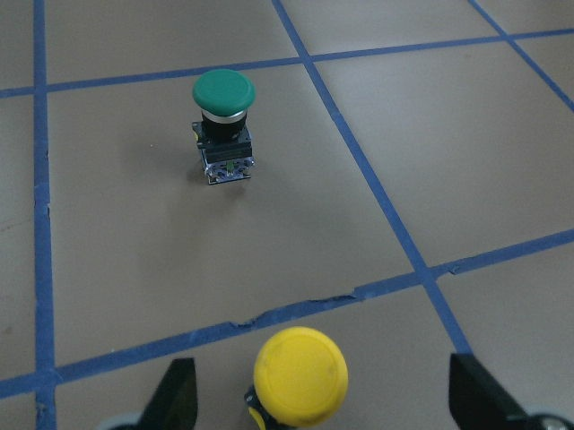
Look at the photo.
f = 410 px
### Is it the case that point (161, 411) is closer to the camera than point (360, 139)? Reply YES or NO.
YES

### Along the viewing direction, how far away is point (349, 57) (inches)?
16.2 inches

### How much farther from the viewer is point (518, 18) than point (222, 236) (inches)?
7.8 inches

